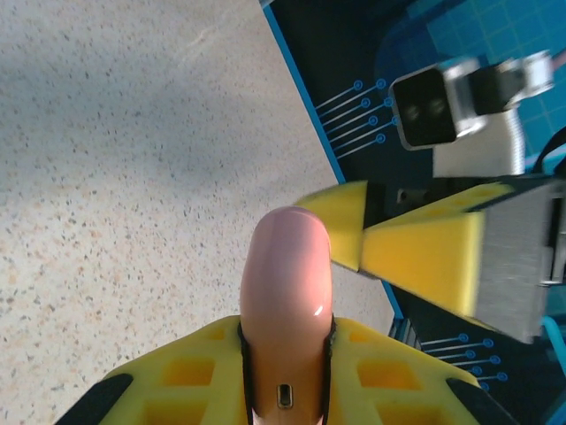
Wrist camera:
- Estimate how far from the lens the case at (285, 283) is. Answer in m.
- 0.072 m
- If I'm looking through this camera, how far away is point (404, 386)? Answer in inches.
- 2.6 in
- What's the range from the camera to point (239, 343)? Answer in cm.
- 7.5 cm
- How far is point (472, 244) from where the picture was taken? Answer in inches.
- 4.4 in
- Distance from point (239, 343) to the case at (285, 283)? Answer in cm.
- 1.7 cm
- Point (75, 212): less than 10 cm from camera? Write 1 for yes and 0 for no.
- 0
